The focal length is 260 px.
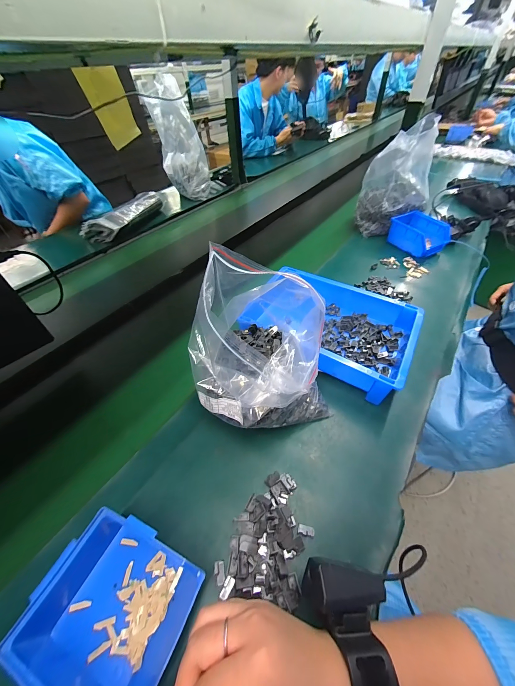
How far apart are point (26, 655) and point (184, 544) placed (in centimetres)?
15.7

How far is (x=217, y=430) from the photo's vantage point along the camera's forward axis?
41.0 cm

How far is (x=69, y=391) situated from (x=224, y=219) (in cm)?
106.7

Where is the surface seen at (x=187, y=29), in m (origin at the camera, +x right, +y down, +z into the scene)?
(-0.058, -0.259, 0.212)

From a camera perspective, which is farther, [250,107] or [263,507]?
[250,107]

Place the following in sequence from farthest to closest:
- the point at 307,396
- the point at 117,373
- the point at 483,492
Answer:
the point at 483,492 > the point at 117,373 > the point at 307,396

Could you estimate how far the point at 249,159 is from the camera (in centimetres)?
162.4

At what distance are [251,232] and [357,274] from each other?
43.6 centimetres

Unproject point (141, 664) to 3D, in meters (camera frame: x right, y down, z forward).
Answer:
(-0.113, 0.313, 0.251)

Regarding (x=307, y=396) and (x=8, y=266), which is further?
(x=8, y=266)

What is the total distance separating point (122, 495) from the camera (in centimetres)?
35.2

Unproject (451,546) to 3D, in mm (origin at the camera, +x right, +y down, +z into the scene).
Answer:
(667, 701, 885)

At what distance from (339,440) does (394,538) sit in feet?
0.429

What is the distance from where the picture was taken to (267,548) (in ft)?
1.008

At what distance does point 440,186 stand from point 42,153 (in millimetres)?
1852

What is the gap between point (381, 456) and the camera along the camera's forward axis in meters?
0.391

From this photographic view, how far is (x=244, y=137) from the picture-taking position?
62.87 inches

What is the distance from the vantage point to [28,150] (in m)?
0.897

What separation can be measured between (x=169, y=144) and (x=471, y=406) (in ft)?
4.724

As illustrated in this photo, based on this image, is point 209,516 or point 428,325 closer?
point 209,516

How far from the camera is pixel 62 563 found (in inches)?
10.25

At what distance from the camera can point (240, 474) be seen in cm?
36.9

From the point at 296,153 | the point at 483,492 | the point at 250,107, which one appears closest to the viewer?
the point at 483,492
